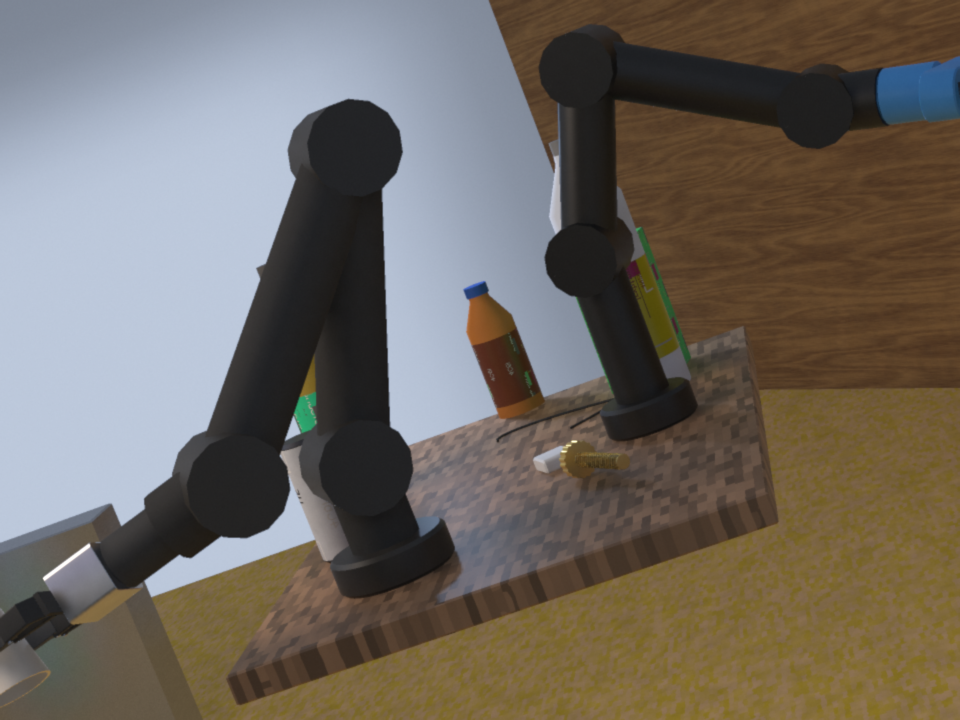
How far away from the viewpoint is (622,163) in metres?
6.925

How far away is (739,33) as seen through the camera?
5.994 meters

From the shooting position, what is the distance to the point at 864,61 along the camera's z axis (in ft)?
18.115

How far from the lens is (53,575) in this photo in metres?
1.777

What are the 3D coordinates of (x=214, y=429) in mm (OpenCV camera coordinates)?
(-234, 61, 1760)

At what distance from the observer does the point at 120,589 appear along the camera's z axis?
1766 mm

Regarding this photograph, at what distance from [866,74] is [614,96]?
0.838 feet

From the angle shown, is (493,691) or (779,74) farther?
(493,691)

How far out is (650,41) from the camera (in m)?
6.449

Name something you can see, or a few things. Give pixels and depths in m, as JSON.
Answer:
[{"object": "bottle", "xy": [501, 354], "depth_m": 2.482}]

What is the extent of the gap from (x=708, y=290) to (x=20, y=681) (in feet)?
16.873

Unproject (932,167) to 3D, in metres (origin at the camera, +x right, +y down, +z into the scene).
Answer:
(1.234, -0.525, 5.447)

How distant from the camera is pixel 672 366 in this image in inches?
89.70

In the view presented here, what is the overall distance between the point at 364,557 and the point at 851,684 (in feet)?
7.149

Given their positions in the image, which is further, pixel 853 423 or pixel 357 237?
pixel 853 423

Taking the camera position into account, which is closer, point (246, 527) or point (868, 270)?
point (246, 527)

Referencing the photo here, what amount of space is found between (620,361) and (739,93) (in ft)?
0.999

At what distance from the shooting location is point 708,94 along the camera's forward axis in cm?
203.6
